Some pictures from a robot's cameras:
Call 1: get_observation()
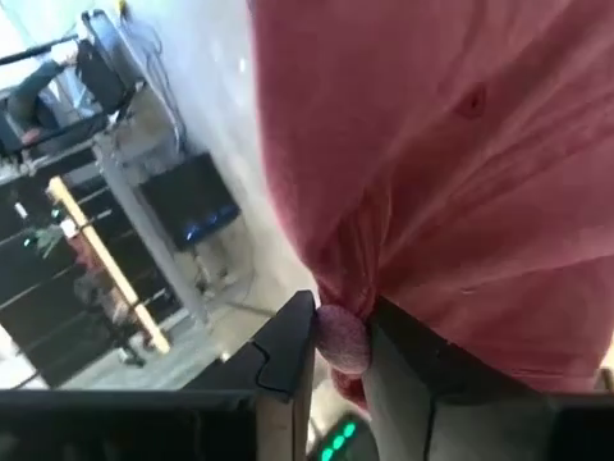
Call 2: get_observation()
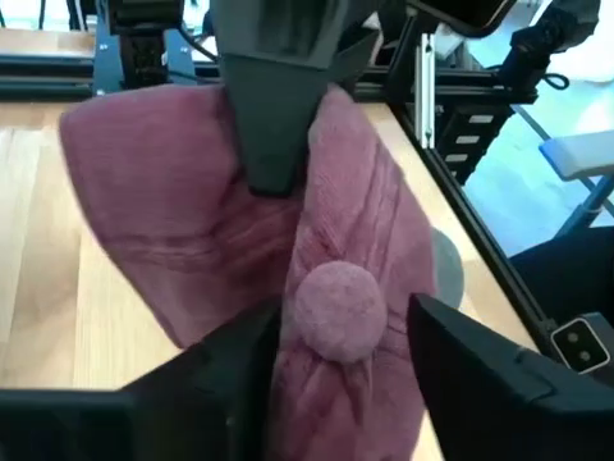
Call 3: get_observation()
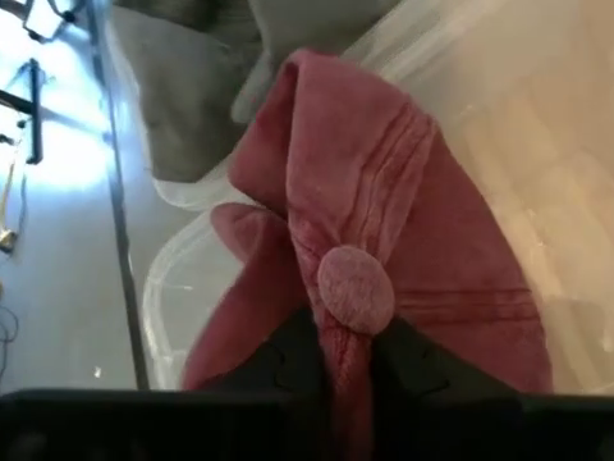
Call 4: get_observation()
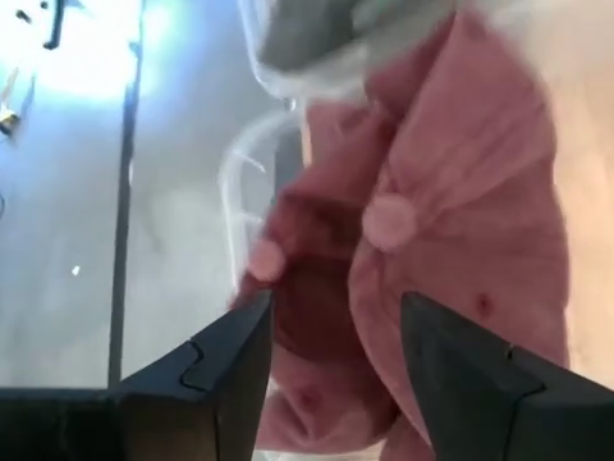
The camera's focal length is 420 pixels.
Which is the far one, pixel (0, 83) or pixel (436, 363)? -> Pixel (0, 83).
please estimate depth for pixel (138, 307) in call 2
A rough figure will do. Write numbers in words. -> One foot.
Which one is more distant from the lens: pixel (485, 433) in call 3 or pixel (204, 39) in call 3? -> Pixel (204, 39) in call 3.
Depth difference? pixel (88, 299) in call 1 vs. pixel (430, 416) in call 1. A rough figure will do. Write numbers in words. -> Nine feet.
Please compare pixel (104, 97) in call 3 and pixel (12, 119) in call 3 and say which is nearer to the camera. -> Pixel (104, 97) in call 3.
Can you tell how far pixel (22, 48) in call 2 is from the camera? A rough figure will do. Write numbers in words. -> Two feet.
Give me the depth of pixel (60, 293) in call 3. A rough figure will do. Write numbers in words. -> Seven feet.
